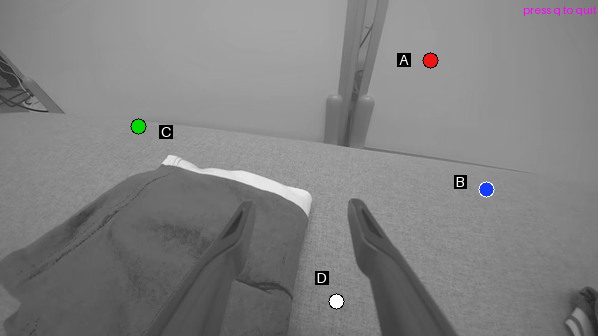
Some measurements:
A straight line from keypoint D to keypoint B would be 0.179 m long.
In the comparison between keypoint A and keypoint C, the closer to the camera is keypoint C.
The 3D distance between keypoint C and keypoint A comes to 0.530 m.
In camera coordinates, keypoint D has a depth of 0.157 m.
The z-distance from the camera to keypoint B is 0.213 m.
